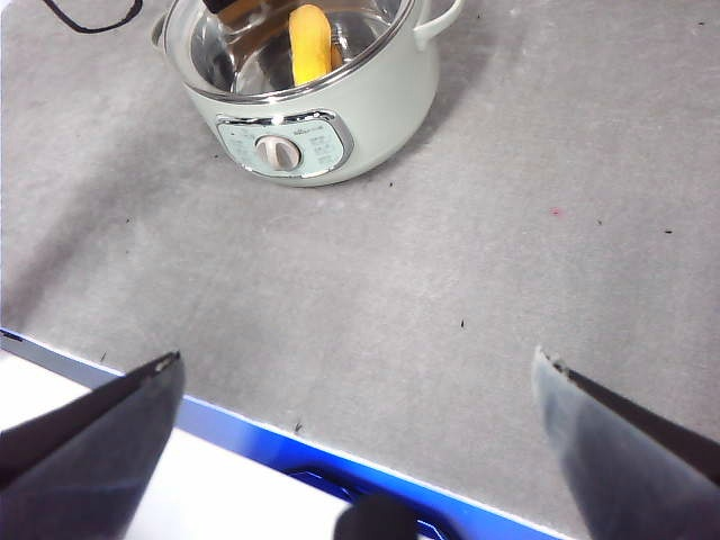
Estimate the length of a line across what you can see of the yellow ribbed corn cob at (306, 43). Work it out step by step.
Actual size ≈ 3.9 cm
Opposite edges: (291, 45), (329, 42)
Size in the image = sqrt((329 - 291)^2 + (45 - 42)^2) = 38 px
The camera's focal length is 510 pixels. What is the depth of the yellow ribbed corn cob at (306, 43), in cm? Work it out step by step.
Distance from the camera = focal length * actual size / size in the image = 510 * 3.9 / 38 = 52.3 cm
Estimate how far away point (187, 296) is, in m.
0.502
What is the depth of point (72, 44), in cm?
73.9
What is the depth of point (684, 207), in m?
0.428
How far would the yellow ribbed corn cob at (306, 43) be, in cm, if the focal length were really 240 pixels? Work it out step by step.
Distance from the camera = focal length * actual size / size in the image = 240 * 3.9 / 38 = 24.6 cm
